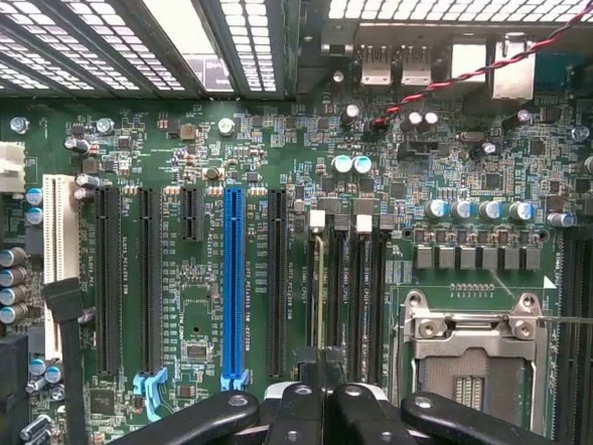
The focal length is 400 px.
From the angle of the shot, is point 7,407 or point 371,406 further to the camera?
point 7,407

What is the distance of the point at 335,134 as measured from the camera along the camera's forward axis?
192 millimetres

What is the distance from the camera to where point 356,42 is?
0.17 m

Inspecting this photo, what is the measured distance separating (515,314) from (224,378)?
145 mm

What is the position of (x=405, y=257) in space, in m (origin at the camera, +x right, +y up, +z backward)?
(0.053, -0.017, -0.194)

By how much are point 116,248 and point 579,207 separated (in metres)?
0.23

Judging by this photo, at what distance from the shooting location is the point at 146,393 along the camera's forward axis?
0.592 ft

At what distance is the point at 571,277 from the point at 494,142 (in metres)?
0.07

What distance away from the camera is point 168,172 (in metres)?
0.19

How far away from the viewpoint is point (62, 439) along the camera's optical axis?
196mm

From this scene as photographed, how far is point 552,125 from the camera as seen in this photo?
19.3 cm

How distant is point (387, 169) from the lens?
0.633 feet

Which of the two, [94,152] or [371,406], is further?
[94,152]

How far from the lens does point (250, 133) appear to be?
0.629 ft

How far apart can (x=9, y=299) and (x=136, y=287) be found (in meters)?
0.06

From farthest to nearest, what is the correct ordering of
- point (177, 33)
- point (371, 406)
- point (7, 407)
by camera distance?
1. point (7, 407)
2. point (177, 33)
3. point (371, 406)

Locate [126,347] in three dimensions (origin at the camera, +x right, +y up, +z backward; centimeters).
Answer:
(-8.5, -6.3, -19.5)

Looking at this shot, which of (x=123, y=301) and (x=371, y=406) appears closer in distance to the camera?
(x=371, y=406)

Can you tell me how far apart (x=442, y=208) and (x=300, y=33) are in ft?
0.33

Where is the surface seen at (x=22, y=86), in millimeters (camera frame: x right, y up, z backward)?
(-121, 60, -172)

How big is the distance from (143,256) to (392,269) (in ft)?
0.39

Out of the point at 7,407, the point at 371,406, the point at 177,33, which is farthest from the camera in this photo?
the point at 7,407

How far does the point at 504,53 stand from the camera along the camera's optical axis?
161mm
